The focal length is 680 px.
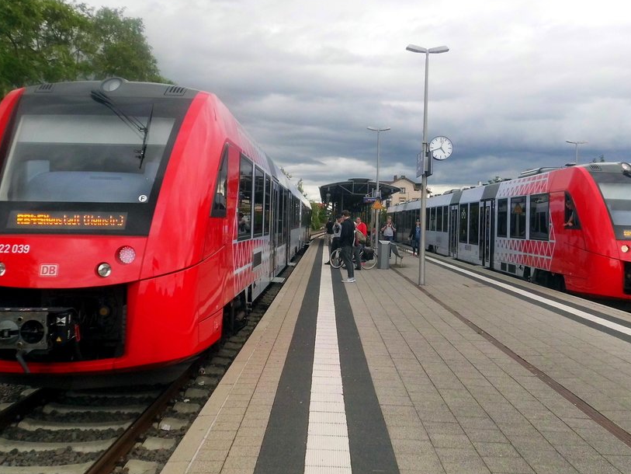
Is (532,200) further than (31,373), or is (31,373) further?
(532,200)

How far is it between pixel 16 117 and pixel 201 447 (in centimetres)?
355

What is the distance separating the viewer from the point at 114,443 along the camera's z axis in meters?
4.91

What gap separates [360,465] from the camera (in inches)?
170

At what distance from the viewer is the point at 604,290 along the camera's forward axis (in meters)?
12.2

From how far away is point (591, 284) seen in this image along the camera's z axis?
12557 mm

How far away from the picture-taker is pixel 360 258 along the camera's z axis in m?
20.9

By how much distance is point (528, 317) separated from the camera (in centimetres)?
1058

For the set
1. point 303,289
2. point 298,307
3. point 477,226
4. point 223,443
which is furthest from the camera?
point 477,226

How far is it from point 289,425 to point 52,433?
1.89 m

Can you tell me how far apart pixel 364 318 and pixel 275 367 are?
11.7 feet

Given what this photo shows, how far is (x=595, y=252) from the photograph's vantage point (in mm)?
12320

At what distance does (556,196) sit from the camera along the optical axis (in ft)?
47.0

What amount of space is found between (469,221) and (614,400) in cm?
1816

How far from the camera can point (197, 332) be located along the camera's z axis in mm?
5839

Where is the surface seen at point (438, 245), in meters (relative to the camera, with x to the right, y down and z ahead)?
(5.54, 0.40, 30.08)

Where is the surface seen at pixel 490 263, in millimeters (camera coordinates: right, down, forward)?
(5486, 842, 21009)

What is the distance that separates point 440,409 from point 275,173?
9.01m

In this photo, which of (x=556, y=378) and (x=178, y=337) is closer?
(x=178, y=337)

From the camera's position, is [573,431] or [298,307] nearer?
[573,431]

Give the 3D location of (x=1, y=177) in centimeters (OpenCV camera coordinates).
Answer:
(-264, -51, 585)

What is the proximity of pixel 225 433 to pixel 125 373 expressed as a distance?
1.10m

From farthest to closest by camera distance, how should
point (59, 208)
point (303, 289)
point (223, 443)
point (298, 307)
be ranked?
point (303, 289)
point (298, 307)
point (59, 208)
point (223, 443)
